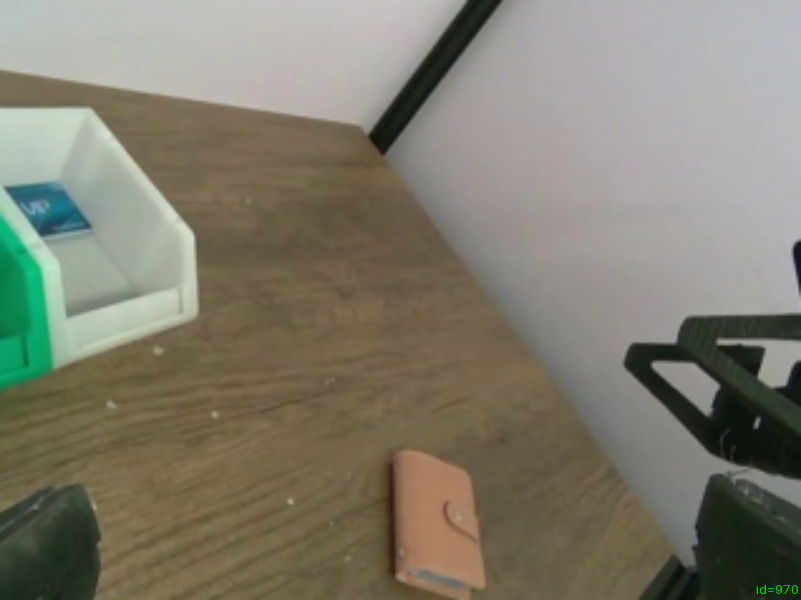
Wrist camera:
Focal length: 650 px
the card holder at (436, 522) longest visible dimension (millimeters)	110
